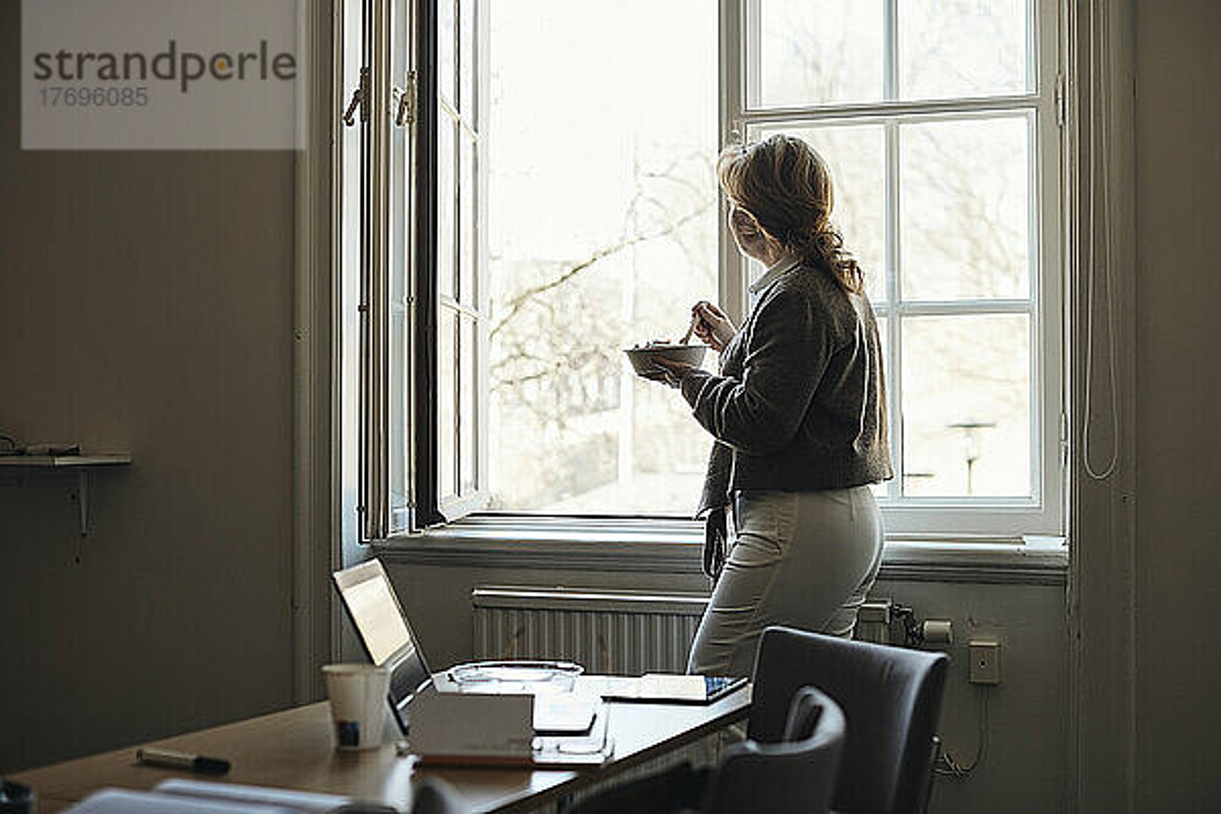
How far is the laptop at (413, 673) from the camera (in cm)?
203.1
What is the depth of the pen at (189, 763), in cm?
177.1
